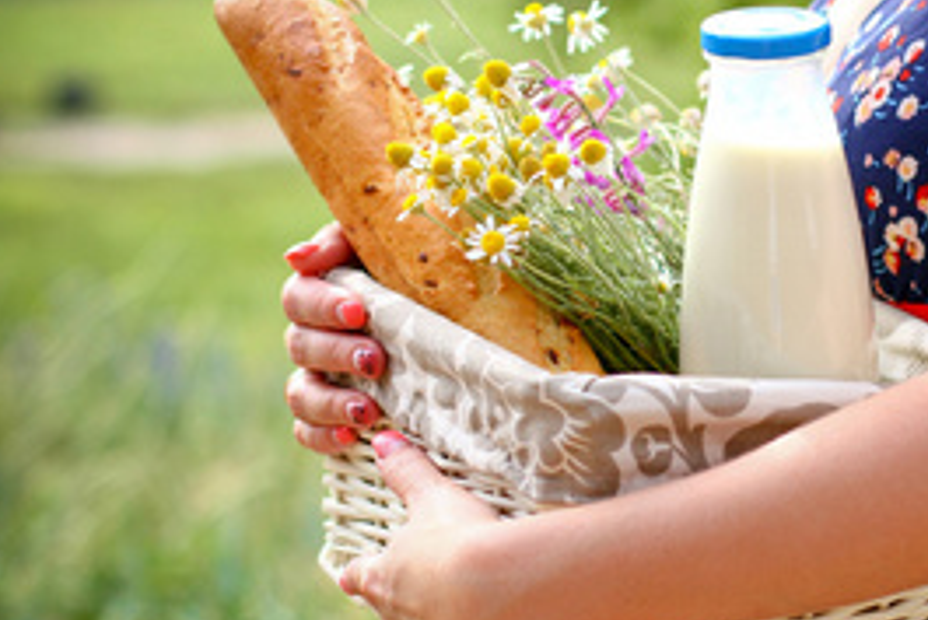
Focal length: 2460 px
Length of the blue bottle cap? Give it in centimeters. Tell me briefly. About 5 cm, I think.
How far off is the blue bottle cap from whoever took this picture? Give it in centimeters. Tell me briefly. 92 cm from the camera.
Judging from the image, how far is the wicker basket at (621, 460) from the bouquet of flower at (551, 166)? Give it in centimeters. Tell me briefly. ~13 cm
